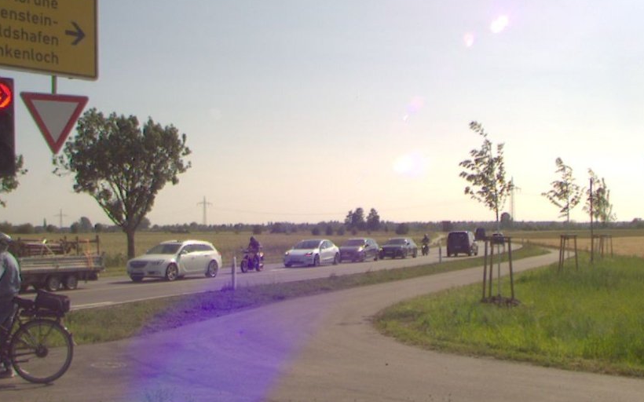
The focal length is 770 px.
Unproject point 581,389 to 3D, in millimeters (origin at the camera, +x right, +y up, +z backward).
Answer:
(3146, -2201, -9369)

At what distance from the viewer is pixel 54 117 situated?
965 cm

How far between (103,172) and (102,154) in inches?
158

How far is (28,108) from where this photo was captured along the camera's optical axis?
9565 millimetres

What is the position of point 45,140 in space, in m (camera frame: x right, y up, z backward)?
(-3.59, 0.75, -9.93)

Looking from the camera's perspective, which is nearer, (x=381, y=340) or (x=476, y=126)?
(x=381, y=340)

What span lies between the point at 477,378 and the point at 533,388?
81 centimetres

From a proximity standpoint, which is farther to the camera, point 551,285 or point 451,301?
point 551,285

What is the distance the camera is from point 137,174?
158 feet

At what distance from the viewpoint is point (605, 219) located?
56.4 metres

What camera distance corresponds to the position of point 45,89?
992cm

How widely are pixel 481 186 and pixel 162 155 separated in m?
32.0

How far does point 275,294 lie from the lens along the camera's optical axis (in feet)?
72.9

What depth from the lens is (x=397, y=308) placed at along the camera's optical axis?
63.8 feet

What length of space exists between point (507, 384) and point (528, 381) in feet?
1.32

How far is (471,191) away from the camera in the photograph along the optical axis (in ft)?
70.1

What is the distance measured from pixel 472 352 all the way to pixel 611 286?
15.9 metres

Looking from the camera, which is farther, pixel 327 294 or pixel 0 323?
pixel 327 294

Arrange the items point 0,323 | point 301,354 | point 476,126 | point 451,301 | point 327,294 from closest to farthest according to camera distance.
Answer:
point 0,323 → point 301,354 → point 451,301 → point 476,126 → point 327,294

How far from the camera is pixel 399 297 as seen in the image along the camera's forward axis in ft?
76.4

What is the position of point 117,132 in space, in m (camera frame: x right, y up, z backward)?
(-12.65, 4.07, -47.43)

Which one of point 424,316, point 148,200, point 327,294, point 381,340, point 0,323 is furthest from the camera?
point 148,200

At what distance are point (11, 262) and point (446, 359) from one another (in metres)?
6.39
